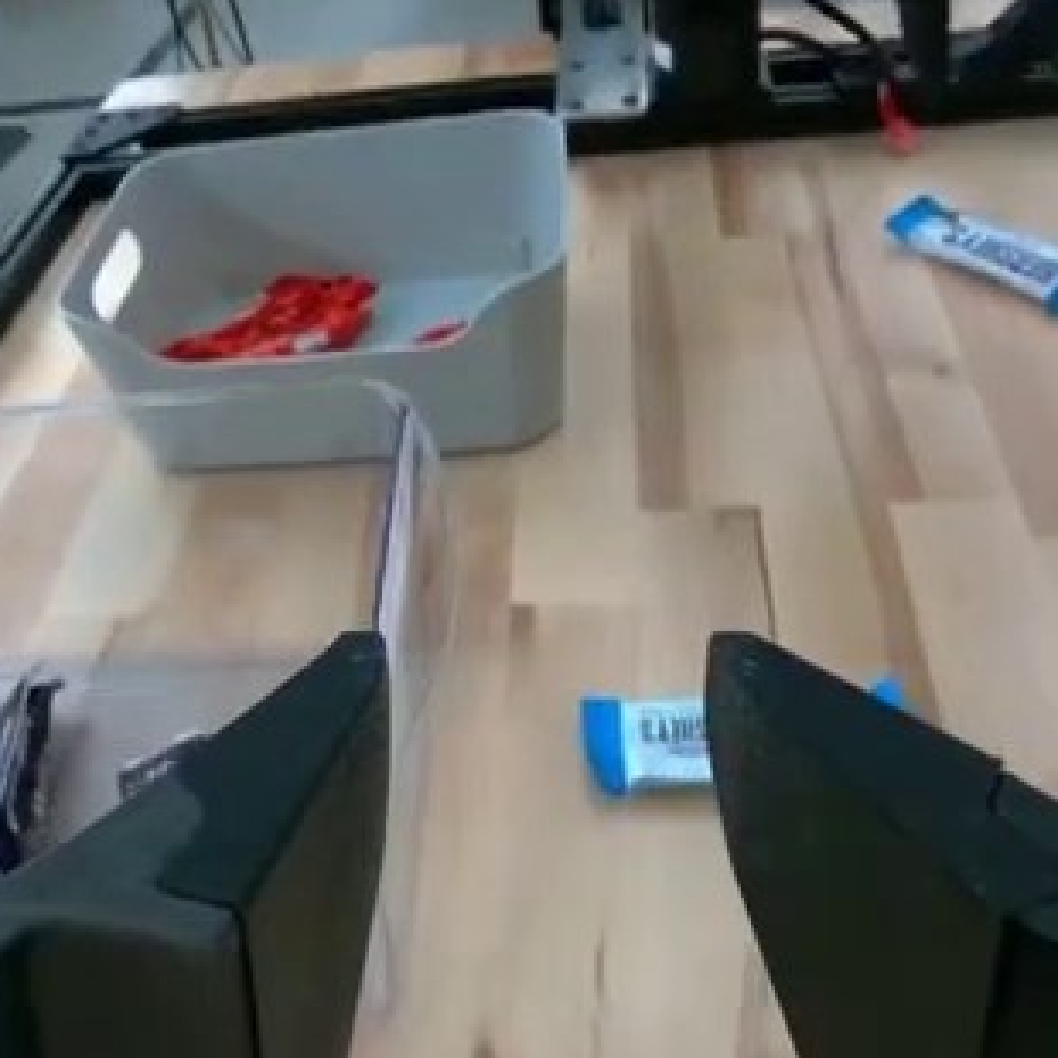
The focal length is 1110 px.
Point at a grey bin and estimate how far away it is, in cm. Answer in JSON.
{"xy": [421, 203], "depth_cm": 50.4}
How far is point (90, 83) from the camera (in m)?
3.062
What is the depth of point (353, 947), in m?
0.086
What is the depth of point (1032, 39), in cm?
54.4
